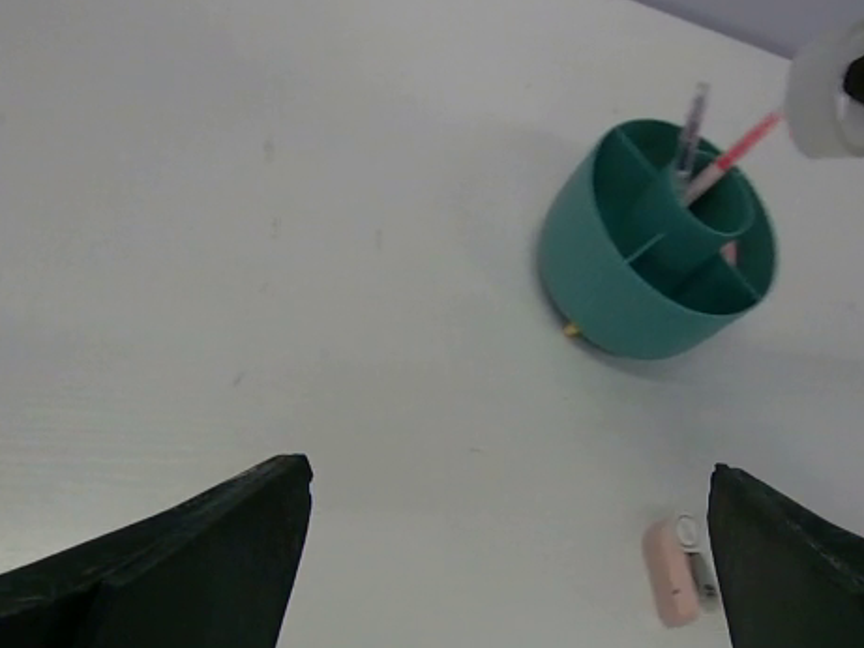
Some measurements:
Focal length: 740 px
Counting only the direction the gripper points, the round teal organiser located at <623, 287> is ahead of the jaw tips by 25.1 cm.
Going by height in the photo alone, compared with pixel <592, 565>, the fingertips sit higher.
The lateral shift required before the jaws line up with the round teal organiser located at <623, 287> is 5.7 cm to the right.
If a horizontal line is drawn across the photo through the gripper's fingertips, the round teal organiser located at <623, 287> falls above it.
